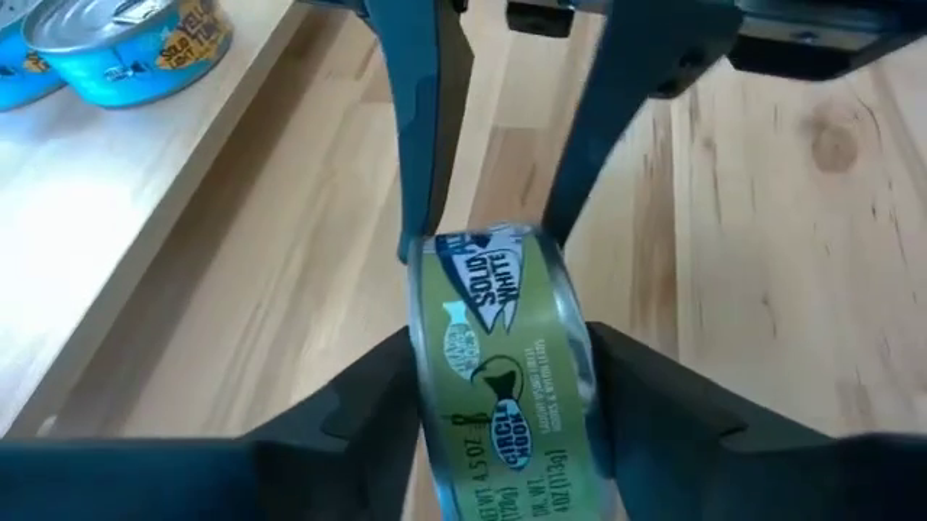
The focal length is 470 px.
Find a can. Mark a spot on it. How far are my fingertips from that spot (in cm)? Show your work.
Where the fingertips would meet: pixel (510, 347), depth ≈ 11.0 cm
Can: pixel (519, 456), depth ≈ 8.7 cm
Forward = object depth − fingertip depth = 8.7 − 11.0 = -2.3 cm
Right of the fingertips ≈ 0.0 cm
Down from the fingertips ≈ 1.7 cm
Straight-line distance = √(forward² + right² + down²) = √((-2.3)² + 0.0² + 1.7²) = 2.9 cm
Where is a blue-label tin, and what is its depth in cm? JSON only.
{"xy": [31, 80], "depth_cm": 23.8}
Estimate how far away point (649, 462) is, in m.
0.076
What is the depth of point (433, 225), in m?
0.137
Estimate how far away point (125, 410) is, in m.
0.191
